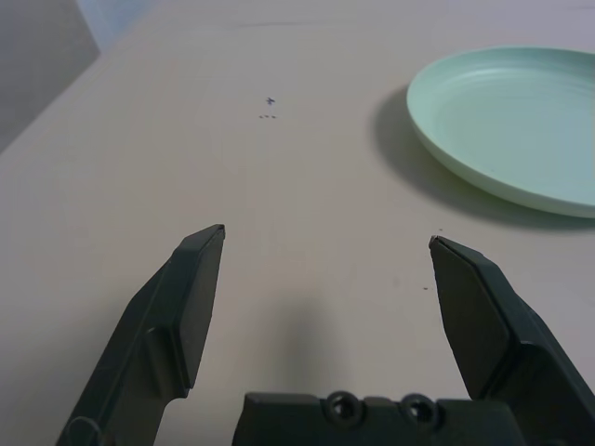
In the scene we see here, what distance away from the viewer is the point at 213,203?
0.270 meters

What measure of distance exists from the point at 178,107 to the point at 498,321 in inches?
14.03

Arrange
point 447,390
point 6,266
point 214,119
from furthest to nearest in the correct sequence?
point 214,119
point 6,266
point 447,390

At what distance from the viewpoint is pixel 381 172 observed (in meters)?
0.279

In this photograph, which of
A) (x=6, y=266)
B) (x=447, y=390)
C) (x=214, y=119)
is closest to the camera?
(x=447, y=390)

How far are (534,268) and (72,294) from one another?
276 millimetres

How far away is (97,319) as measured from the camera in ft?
0.685

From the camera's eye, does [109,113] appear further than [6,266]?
Yes

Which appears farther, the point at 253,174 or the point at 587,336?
the point at 253,174

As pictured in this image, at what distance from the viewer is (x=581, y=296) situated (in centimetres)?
19.6

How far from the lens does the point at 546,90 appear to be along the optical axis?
0.312 m

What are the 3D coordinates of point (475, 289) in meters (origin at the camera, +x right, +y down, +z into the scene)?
(0.047, 0.017, 0.096)

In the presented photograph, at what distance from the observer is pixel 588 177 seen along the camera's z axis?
0.797ft

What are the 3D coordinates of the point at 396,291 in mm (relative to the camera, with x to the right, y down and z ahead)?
(57, 38, 213)

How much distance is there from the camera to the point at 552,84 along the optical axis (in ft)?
1.024

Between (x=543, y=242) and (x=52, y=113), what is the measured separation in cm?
45.9

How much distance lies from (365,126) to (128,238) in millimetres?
209

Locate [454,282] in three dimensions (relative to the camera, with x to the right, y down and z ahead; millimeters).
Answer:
(46, 17, 108)

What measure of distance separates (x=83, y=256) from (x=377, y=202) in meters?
0.205

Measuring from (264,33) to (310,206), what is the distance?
310 millimetres

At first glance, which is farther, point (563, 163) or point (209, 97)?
point (209, 97)

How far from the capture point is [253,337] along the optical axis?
0.204 m

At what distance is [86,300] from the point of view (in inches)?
8.58
